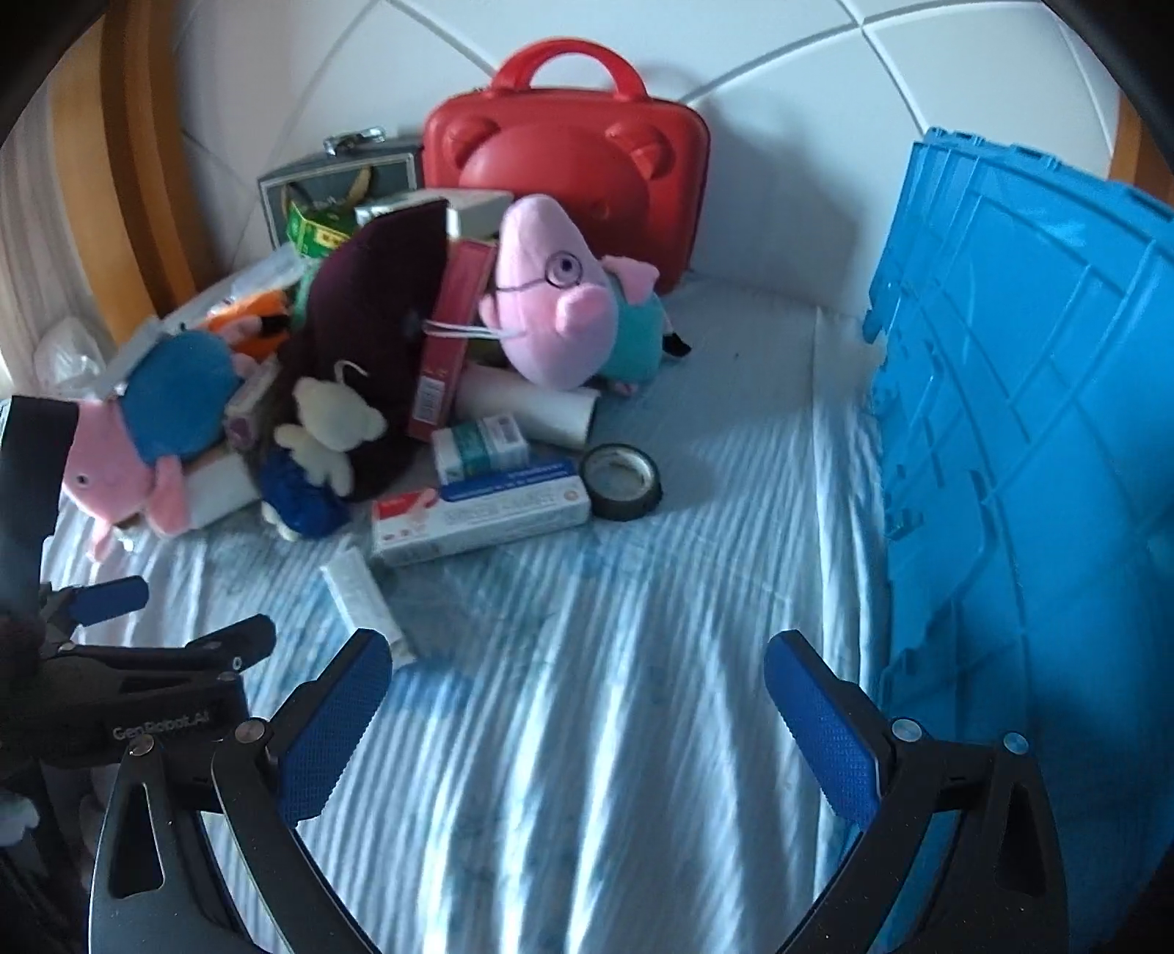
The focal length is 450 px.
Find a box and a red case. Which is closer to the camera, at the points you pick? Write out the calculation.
Box: at (499, 508), depth ≈ 26.5 cm
Red case: at (621, 157), depth ≈ 32.3 cm
Comparison: 26.5 < 32.3
Answer: box
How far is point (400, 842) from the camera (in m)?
0.165
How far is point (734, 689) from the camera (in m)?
0.227
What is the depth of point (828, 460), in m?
0.336
